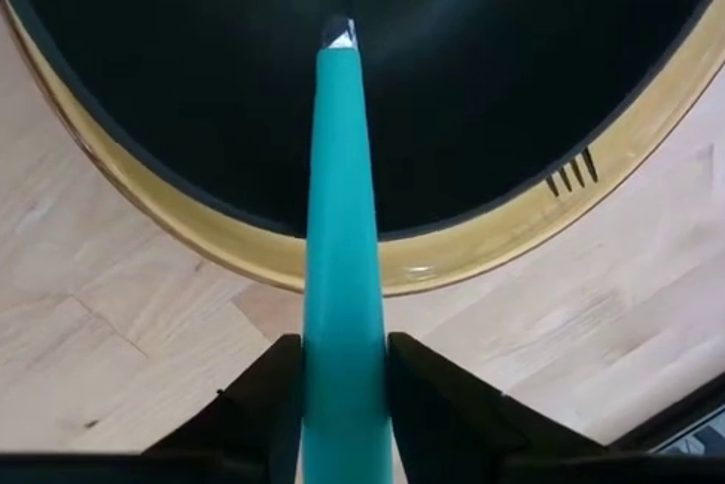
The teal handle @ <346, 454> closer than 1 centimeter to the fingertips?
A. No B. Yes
A
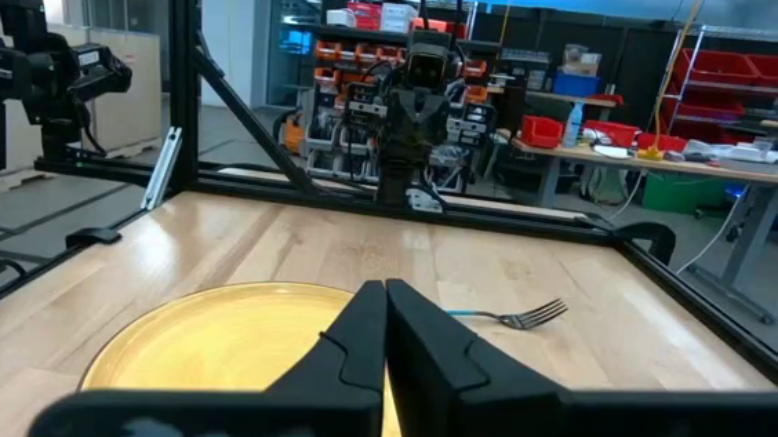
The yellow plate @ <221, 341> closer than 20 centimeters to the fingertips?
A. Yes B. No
B
